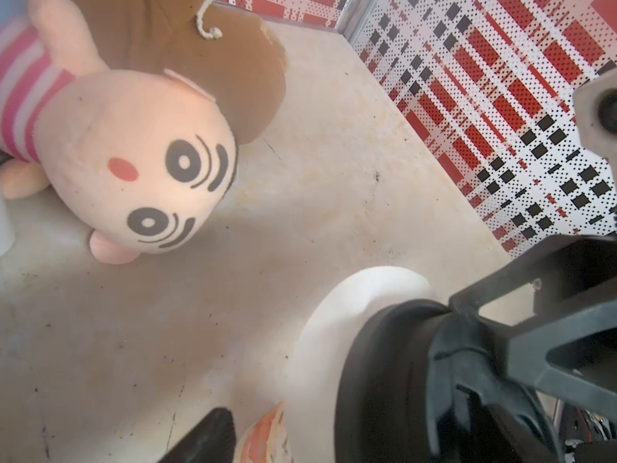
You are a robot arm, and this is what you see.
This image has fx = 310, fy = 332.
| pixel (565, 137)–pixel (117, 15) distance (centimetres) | 63.0 |
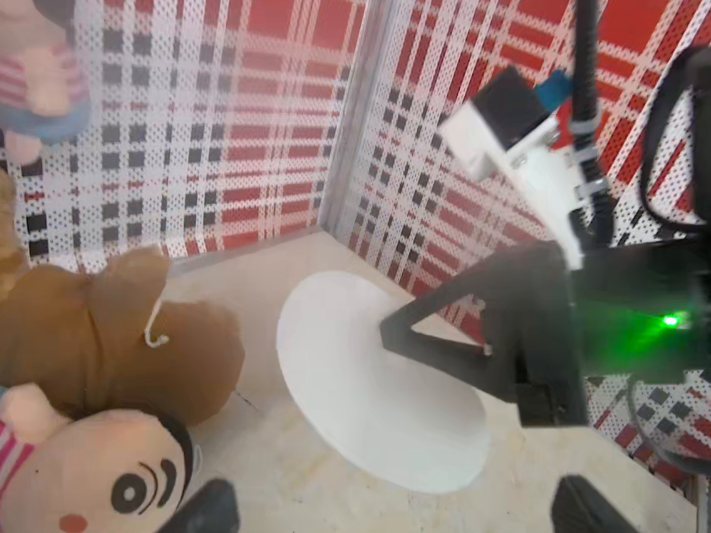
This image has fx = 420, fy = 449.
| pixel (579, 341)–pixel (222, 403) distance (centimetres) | 36.6 |
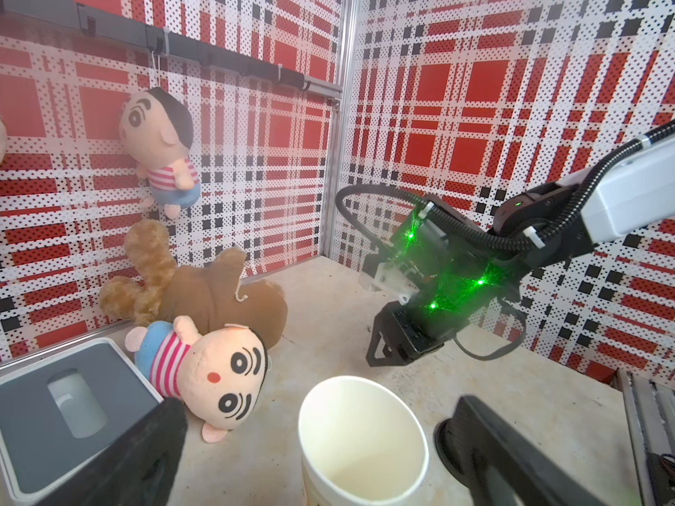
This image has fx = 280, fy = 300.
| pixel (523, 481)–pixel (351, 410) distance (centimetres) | 18.9 |
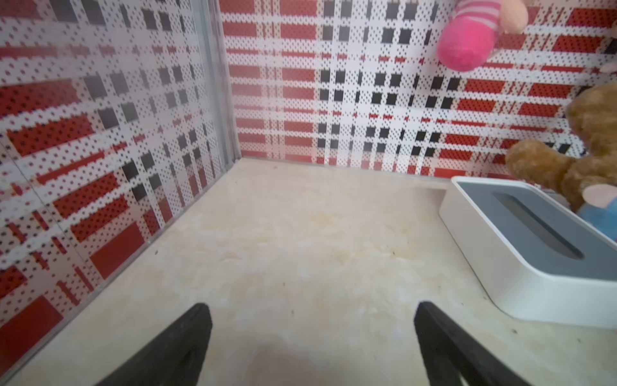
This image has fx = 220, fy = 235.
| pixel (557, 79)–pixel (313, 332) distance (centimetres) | 58.4 |
